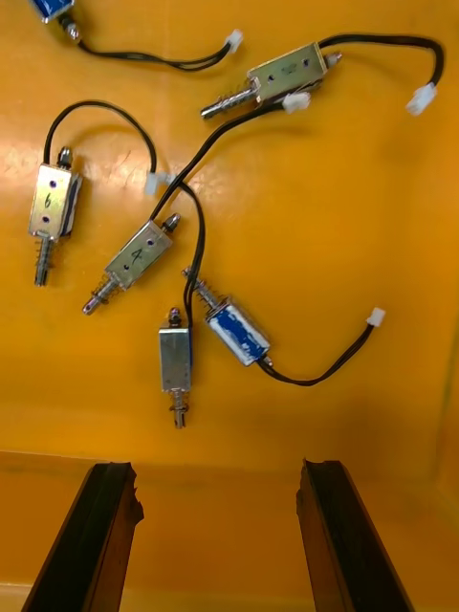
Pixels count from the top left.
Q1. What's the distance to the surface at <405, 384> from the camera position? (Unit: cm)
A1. ~18.6 cm.

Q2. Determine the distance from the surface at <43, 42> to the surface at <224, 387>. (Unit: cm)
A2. ~17.4 cm.

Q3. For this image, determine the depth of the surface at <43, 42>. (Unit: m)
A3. ~0.159 m.

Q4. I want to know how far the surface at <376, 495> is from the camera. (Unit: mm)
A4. ~185 mm.

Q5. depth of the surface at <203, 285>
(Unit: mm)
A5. ~171 mm.

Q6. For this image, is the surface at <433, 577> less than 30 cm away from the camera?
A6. Yes.

